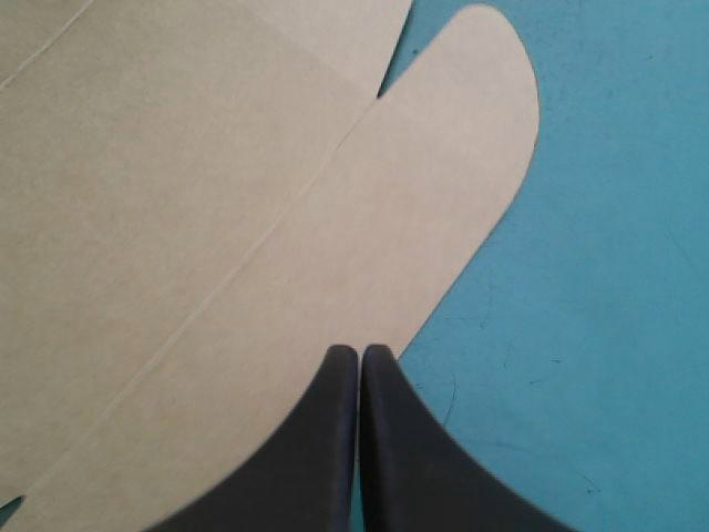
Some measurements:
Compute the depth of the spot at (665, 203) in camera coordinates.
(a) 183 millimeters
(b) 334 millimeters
(b)
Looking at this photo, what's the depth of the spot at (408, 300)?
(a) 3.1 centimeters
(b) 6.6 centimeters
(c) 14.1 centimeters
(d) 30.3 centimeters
(d)
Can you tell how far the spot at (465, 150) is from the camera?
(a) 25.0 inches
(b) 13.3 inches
(b)
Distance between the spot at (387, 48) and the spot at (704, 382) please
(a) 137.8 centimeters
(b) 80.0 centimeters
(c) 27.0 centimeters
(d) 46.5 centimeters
(c)
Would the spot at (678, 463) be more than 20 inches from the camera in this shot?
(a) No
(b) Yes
(a)
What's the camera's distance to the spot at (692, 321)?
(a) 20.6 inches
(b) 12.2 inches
(b)
